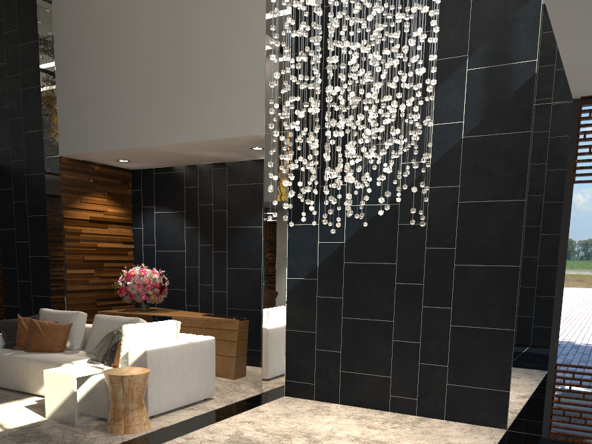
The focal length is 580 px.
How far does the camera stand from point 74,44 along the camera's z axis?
790 cm

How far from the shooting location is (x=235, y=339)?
7.04 metres

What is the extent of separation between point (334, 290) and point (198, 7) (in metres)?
3.45

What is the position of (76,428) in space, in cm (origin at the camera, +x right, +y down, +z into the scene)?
(-191, 176, 472)

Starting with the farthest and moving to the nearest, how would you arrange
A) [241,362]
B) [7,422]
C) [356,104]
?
[241,362]
[7,422]
[356,104]

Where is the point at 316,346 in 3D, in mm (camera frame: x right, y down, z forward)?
(221, 1288, 5968)

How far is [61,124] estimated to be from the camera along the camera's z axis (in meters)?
7.98

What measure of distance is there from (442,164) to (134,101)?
3852 millimetres

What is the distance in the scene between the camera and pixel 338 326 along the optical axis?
231 inches

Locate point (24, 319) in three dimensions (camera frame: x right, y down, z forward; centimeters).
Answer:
(-310, 110, 647)

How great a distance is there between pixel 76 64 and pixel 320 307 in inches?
179

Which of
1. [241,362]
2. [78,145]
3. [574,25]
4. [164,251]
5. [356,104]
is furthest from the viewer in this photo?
[164,251]

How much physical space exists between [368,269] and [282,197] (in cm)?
123

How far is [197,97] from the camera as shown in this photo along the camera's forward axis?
690 cm

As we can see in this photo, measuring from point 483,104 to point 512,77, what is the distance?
11.4 inches

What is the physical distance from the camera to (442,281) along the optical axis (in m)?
5.39

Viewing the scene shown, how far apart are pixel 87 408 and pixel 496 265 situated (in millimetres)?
3926

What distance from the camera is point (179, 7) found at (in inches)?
279

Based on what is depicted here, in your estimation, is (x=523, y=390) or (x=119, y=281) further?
(x=119, y=281)

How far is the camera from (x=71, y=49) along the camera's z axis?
26.0 ft

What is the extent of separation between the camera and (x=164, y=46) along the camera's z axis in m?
7.17

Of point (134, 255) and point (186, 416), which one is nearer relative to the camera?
point (186, 416)

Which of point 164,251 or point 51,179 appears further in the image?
point 164,251
